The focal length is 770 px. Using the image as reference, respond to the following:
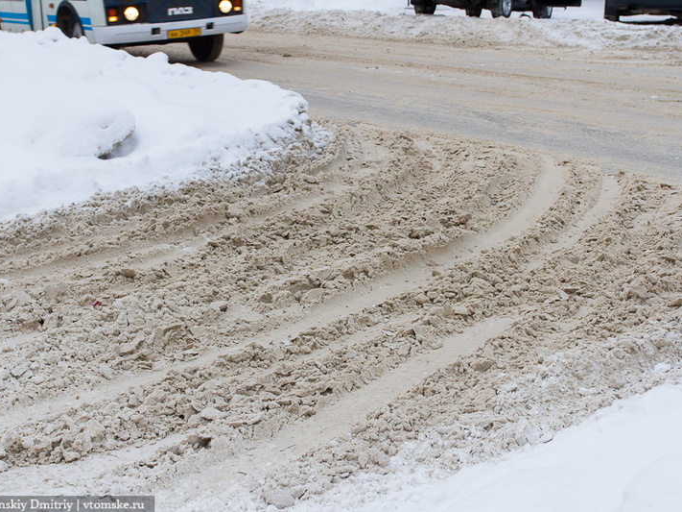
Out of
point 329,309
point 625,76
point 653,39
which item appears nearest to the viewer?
point 329,309

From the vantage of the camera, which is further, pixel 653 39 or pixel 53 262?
pixel 653 39

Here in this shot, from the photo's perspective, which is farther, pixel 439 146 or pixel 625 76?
pixel 625 76

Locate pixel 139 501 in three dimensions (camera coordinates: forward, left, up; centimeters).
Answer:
(306, 80, -98)

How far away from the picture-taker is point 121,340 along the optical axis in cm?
409

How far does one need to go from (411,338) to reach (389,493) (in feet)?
4.22

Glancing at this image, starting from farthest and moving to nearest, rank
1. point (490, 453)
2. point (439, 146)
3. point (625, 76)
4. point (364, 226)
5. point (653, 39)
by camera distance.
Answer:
1. point (653, 39)
2. point (625, 76)
3. point (439, 146)
4. point (364, 226)
5. point (490, 453)

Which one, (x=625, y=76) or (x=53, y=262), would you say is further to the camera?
(x=625, y=76)

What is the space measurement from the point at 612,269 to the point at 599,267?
82 millimetres

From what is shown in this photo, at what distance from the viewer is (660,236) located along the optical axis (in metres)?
5.28

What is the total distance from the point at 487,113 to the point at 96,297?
5.64 meters

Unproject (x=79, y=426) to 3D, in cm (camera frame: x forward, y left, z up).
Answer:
(346, 118, -77)

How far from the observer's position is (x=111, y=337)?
4110 millimetres

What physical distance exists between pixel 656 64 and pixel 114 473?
11.2 metres

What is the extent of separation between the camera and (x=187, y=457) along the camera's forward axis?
10.8ft

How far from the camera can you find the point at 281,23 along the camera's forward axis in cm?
1728

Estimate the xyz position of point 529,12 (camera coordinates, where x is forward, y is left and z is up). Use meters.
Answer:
(20.18, -4.96, 6.37)

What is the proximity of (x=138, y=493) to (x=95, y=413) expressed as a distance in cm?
60

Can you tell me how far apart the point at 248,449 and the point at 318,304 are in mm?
1295

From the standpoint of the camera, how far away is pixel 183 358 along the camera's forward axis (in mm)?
4016

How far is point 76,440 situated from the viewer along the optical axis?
11.1 feet

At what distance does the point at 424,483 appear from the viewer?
306 centimetres

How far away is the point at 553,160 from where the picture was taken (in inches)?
278
